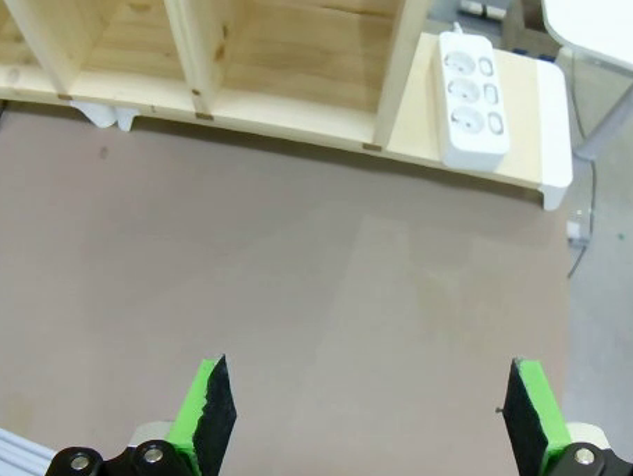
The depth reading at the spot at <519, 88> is 23 inches.
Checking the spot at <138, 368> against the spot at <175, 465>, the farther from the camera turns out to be the spot at <138, 368>.
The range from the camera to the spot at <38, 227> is 22 inches.
